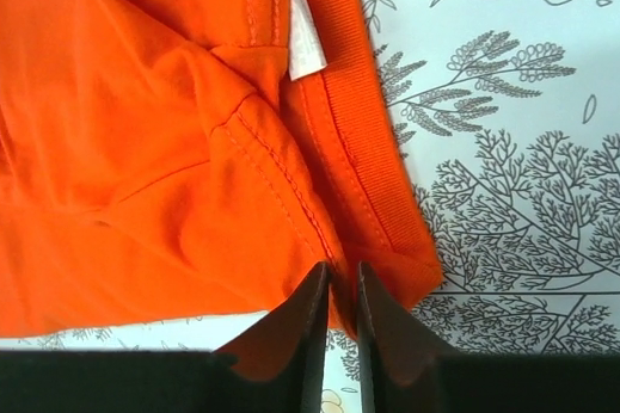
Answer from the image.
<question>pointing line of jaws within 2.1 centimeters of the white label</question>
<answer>No</answer>
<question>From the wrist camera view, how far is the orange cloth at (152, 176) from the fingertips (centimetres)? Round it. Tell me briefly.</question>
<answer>Distance is 9 centimeters.</answer>
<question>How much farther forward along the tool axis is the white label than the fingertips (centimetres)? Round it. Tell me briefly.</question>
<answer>5 centimeters.</answer>
